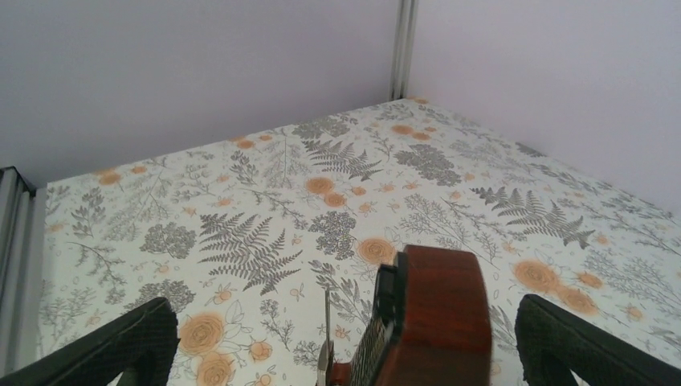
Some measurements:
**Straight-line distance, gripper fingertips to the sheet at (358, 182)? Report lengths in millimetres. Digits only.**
410

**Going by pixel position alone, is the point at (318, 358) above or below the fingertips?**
below

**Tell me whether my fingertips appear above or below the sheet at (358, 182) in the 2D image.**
below

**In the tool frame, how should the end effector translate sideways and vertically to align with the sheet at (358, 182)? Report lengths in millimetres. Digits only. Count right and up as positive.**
11, -126

